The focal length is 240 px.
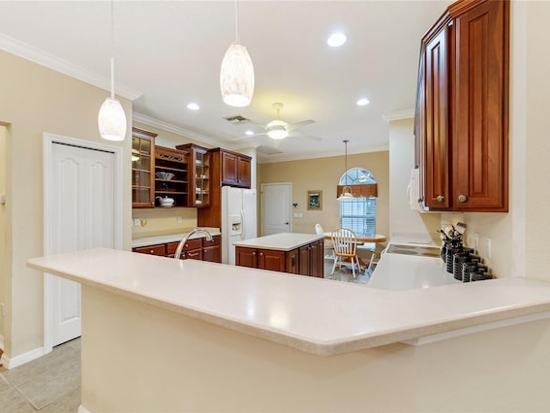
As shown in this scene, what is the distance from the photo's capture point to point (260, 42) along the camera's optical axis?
2.09m

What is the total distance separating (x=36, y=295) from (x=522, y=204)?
3.60m

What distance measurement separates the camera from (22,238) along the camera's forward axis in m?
2.24

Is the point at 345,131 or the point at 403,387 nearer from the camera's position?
the point at 403,387

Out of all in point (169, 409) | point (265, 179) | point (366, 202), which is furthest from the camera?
point (265, 179)

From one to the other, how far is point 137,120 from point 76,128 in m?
1.43

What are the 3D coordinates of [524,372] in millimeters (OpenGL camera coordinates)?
(837, -557, -784)

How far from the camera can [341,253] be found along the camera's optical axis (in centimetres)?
474

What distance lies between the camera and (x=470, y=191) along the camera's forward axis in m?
1.08

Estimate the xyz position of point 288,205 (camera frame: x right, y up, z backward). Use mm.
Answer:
(389, 44, -6929)

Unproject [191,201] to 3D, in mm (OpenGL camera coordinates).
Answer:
(-1526, 99, -4470)

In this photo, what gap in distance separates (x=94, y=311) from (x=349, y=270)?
4658 mm

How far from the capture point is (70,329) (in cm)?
255

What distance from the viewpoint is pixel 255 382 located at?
0.91 metres

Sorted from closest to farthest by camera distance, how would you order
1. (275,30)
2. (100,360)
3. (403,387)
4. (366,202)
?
(403,387) → (100,360) → (275,30) → (366,202)

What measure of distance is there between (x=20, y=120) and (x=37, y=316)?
1805 mm

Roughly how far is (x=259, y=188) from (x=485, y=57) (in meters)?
6.46

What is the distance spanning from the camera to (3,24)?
76.6 inches

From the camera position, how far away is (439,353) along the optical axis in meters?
0.72

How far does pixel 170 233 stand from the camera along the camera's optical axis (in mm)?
4354

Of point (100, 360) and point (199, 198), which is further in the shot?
point (199, 198)

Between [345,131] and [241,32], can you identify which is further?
[345,131]

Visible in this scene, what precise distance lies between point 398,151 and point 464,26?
2924mm
